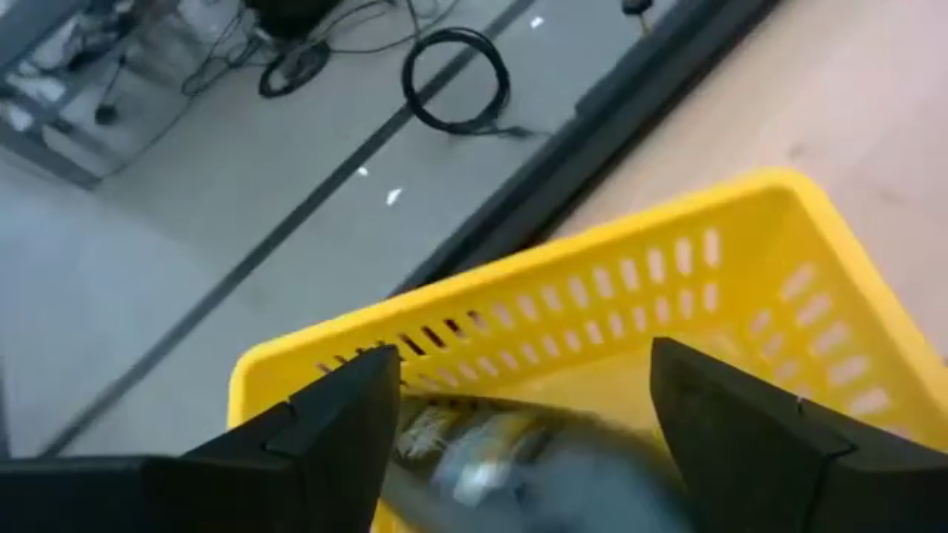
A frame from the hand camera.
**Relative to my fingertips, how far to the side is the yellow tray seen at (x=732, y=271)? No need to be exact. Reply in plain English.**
Probably 2 inches right.

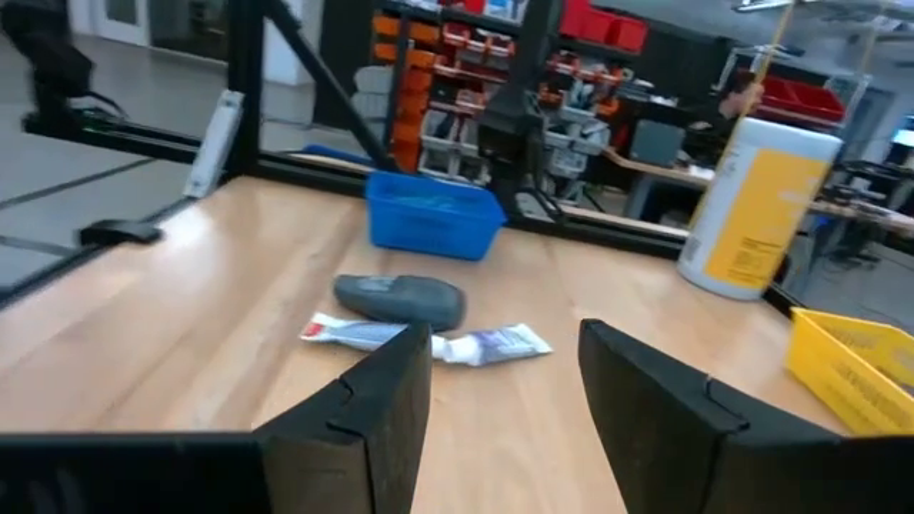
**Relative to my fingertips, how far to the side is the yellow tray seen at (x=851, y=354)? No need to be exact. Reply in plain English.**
Probably 12 inches right.

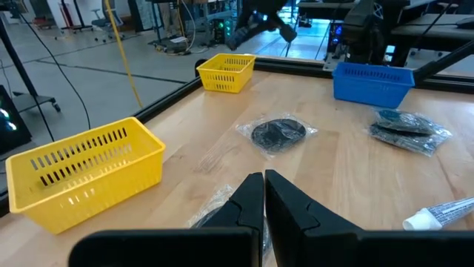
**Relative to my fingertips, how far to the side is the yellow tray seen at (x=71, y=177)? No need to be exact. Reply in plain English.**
Probably 9 inches left.

